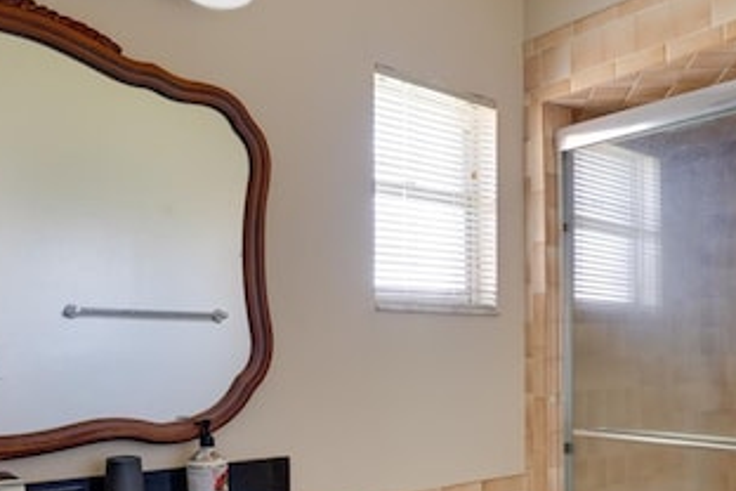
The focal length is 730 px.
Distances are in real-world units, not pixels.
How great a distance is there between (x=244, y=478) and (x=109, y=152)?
0.77 meters

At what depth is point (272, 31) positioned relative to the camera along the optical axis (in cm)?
188

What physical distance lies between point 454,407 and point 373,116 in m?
0.84

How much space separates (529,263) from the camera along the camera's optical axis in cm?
230

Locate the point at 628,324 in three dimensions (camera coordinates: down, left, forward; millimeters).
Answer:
(241, -787, 2137)

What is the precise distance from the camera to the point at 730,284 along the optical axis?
1937 mm

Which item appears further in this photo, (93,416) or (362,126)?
(362,126)

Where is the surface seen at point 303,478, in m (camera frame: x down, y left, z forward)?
(0.58, 0.16, 1.76)

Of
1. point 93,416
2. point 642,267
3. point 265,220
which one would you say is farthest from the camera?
point 642,267

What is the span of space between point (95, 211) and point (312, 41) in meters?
0.71

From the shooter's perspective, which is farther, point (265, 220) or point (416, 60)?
point (416, 60)

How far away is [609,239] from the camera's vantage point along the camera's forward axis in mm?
2221

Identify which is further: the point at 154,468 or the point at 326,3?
the point at 326,3

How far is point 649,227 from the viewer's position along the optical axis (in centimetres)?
214

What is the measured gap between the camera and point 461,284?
7.13 ft

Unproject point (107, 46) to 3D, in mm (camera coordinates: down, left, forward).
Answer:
(-403, 536, 1631)

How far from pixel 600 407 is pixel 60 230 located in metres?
1.58

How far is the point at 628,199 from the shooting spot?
219 cm

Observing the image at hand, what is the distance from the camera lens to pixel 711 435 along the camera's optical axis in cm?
192

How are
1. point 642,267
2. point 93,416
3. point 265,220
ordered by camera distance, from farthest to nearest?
point 642,267 → point 265,220 → point 93,416

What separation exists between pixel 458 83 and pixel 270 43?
0.61 metres

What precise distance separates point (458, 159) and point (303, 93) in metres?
0.55

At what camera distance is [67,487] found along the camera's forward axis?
4.77 feet
